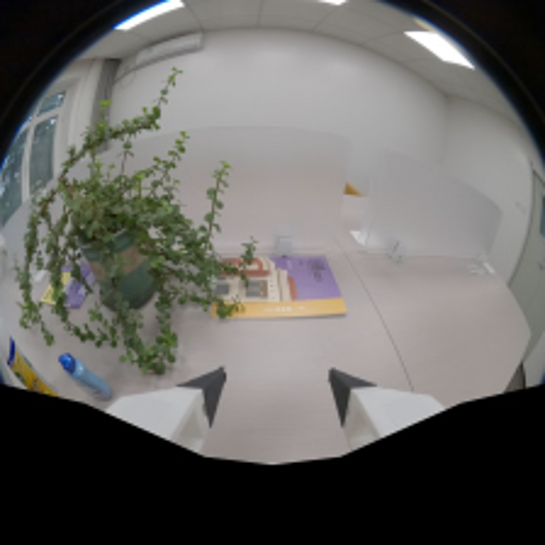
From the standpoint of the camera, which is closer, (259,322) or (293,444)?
(293,444)

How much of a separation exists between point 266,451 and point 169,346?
0.205m

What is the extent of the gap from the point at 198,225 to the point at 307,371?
38.4cm

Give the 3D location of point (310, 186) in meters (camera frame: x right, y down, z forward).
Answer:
(0.082, -0.191, 0.430)

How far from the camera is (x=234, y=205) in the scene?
0.446 metres

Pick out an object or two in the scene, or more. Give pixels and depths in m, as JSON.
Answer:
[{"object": "purple book", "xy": [310, 276], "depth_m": 0.463}, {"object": "large trailing potted plant", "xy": [122, 244], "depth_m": 0.284}, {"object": "picture-covered book", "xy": [251, 285], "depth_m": 0.437}, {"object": "pale table", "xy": [414, 329], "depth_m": 0.364}]

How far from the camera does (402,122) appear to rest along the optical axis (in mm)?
1017

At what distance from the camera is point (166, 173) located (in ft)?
1.147

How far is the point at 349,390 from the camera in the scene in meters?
0.096

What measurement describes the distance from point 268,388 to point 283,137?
0.440m

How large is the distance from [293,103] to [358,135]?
0.491m

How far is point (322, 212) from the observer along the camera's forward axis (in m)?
0.475

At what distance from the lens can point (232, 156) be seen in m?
0.373

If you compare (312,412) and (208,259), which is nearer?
(312,412)

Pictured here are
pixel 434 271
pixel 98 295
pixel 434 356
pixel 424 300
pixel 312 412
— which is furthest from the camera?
pixel 434 271

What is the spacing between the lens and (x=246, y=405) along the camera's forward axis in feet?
0.830

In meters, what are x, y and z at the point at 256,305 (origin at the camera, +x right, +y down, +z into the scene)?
(-0.030, 0.059, 0.396)

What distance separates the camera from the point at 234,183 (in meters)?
0.414
